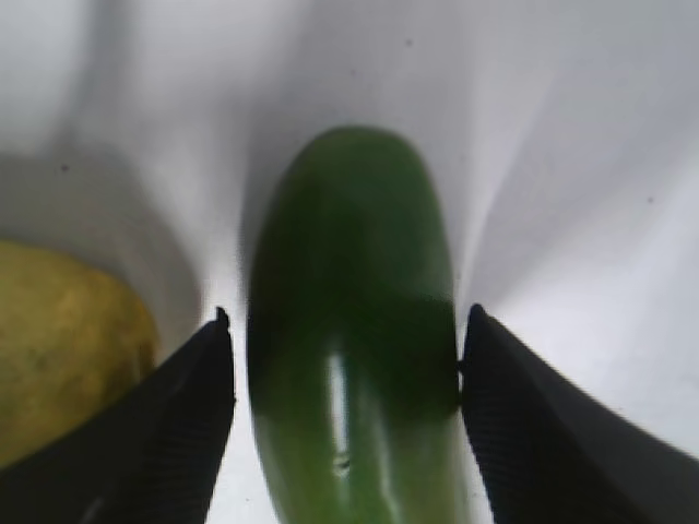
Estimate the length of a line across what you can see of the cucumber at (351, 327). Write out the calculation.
Physical span ~ 4.7 cm
Opposite edges: (248, 334), (454, 322)
Span in the image = sqrt((454 - 248)**2 + (334 - 322)**2) = 206 px
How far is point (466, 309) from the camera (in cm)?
13.7
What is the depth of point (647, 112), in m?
0.114
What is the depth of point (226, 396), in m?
0.113
